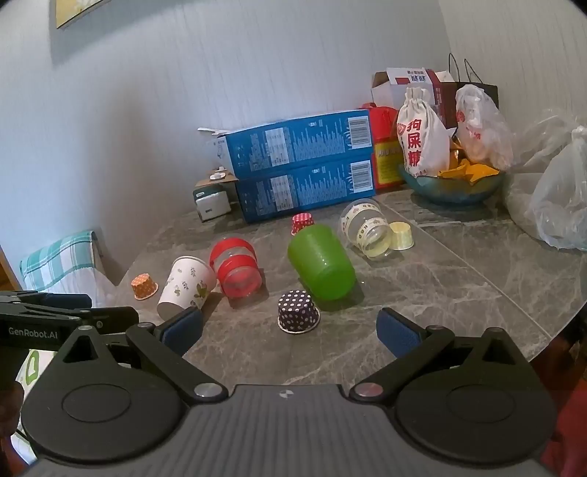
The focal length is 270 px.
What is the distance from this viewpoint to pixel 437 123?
0.441 m

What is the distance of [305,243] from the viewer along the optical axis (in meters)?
0.340

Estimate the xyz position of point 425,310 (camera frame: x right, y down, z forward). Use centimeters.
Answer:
(15.1, 7.4, 27.6)

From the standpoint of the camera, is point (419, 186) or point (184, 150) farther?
point (184, 150)

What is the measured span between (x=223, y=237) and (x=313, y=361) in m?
0.382

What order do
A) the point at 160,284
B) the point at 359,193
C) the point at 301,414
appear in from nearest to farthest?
the point at 301,414 < the point at 160,284 < the point at 359,193

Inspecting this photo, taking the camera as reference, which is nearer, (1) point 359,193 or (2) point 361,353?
(2) point 361,353

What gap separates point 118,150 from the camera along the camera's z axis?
0.697 meters

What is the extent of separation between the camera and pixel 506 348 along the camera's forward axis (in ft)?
0.213

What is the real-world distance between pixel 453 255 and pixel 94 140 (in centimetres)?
98.3

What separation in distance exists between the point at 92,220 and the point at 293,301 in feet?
2.783

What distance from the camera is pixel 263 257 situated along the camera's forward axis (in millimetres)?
462

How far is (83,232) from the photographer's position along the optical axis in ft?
2.430

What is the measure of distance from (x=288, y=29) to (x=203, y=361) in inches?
33.64

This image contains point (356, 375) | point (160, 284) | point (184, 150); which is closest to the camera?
point (356, 375)

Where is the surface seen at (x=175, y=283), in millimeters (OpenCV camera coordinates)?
(-148, 49, 327)

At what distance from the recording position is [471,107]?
36.8 centimetres

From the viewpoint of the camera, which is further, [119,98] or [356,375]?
[119,98]

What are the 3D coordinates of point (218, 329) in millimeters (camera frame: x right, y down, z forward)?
(-90, 104, 321)

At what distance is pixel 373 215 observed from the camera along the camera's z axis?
379 mm

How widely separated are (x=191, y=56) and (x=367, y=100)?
561mm

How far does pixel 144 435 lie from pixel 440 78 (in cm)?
96.3

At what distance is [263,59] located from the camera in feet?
2.187
